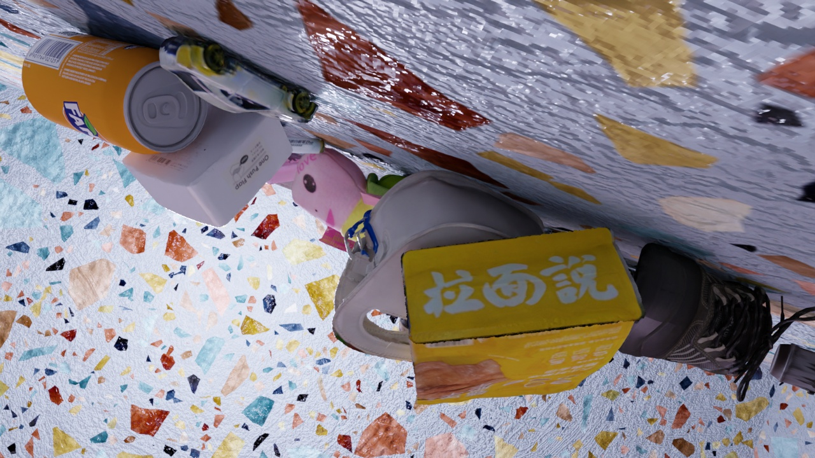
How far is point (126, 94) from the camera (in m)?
0.422
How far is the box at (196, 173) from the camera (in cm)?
50.1
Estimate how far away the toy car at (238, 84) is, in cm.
38.5
